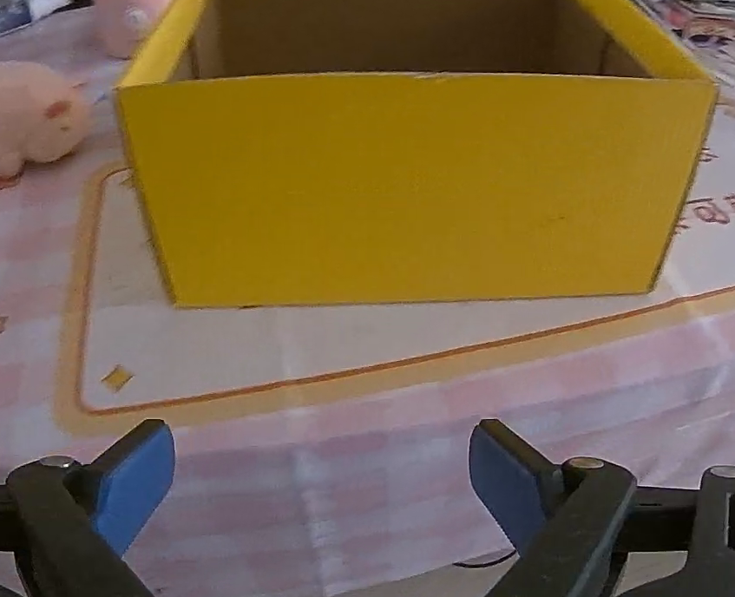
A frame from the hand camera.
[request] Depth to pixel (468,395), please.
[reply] 27.0 cm
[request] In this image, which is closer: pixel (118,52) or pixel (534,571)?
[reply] pixel (534,571)
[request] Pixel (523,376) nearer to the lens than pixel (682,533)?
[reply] nope
